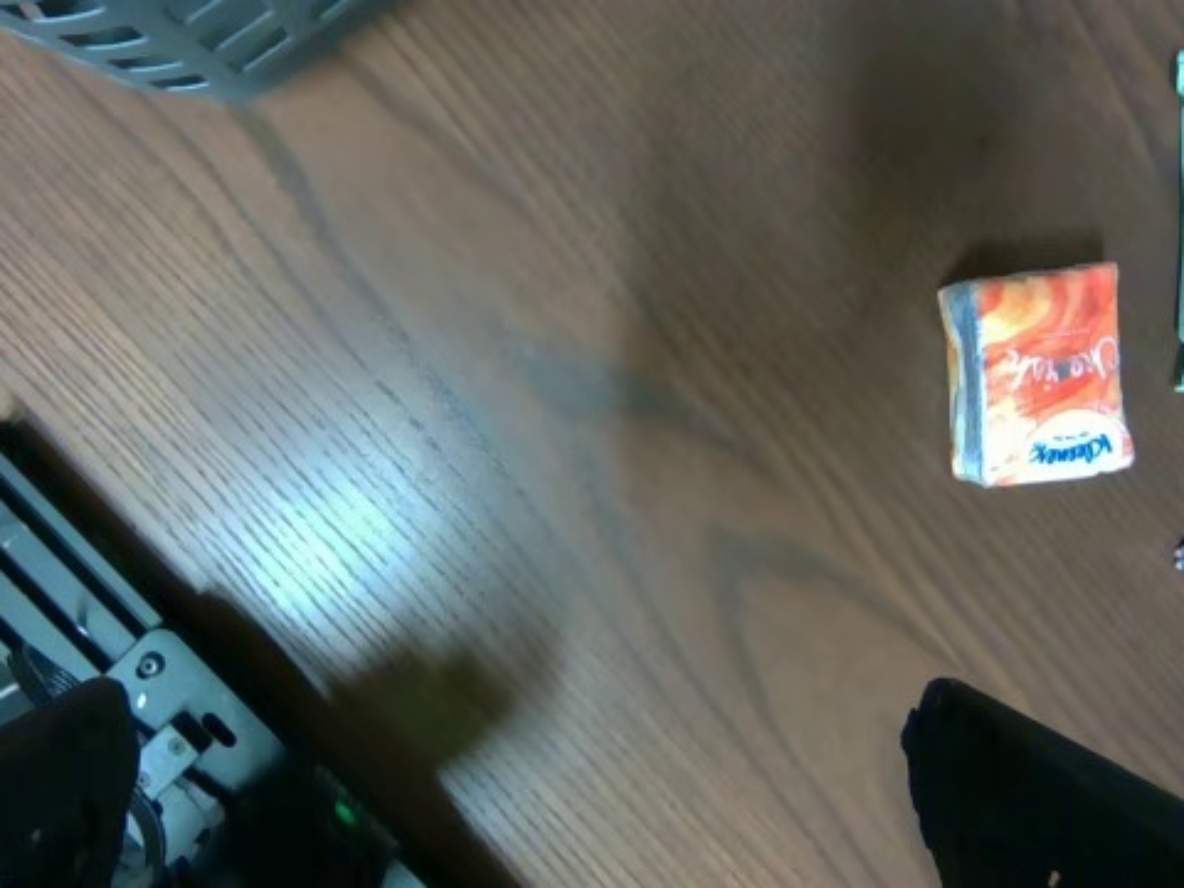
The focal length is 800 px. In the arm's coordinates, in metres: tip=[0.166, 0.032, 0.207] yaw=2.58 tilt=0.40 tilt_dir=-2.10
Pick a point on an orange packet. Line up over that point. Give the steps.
Orange packet: pixel (1037, 371)
Spot straight below the gripper: (519, 502)
Error right in the image ≈ 0.176 m
Error up in the image ≈ 0.052 m
Image right, in the arm's axes = (cos(yaw), sin(yaw)) = (cos(2.58), sin(2.58)) = (-0.846, 0.533)
Image up, in the arm's axes = (-sin(yaw), cos(yaw)) = (-0.533, -0.846)
Move = error right × image right + error up × image up = 0.176 × (-0.846, 0.533) + 0.052 × (-0.533, -0.846) = (-0.177, 0.050) m
New position = tip + move = (0.166, 0.032) + (-0.177, 0.050) = (-0.011, 0.082) m
Length of the move = √((-0.177)² + 0.050²) = 0.184 m
Already lined up (within 0.02 m)? 0.184 ≥ 0.02, so no
